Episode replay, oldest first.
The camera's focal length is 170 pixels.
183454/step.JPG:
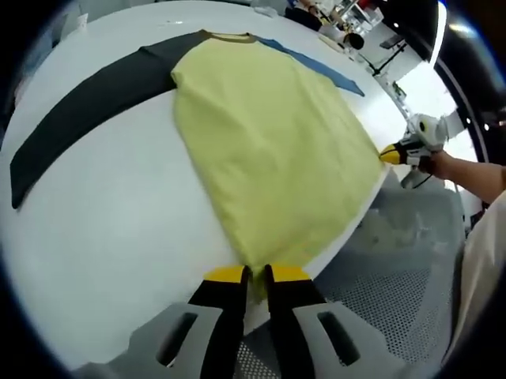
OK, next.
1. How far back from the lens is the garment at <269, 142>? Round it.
roughly 16 cm
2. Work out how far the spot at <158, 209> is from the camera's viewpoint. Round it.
roughly 11 cm
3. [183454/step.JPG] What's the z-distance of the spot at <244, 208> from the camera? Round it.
roughly 13 cm
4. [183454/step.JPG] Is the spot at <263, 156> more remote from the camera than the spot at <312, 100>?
nope
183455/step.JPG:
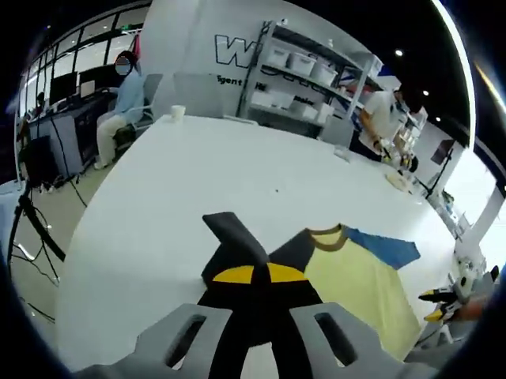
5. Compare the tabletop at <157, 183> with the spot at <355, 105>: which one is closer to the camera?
the tabletop at <157, 183>
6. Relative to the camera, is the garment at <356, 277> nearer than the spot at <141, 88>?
yep
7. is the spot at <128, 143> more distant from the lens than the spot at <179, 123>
yep
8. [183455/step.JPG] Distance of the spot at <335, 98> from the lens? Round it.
roughly 246 cm
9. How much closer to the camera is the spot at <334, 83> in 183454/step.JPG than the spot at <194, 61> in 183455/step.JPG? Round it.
137 cm
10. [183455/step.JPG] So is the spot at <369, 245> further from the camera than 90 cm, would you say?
nope
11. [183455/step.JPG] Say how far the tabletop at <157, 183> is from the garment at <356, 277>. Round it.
roughly 52 cm
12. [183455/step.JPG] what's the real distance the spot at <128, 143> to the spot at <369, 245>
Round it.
roughly 219 cm
